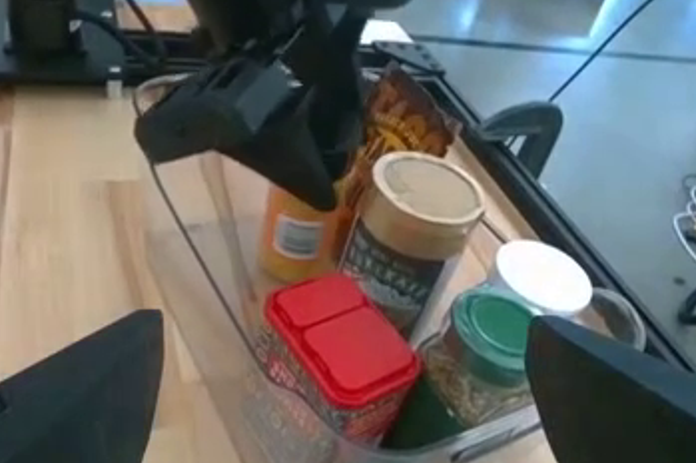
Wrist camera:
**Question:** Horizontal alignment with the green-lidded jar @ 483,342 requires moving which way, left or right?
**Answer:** right

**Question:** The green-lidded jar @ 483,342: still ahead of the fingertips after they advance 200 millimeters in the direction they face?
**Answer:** No.

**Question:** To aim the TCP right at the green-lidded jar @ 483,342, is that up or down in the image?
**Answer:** down

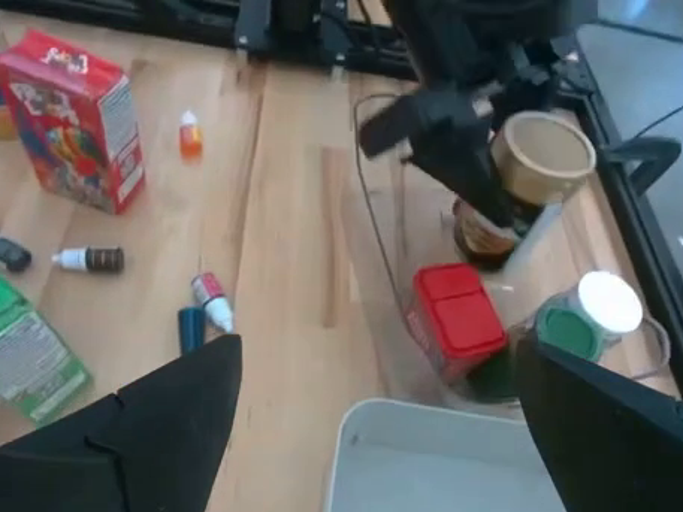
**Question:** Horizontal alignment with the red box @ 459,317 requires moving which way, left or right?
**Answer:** right

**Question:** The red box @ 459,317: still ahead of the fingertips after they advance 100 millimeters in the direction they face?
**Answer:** Yes.

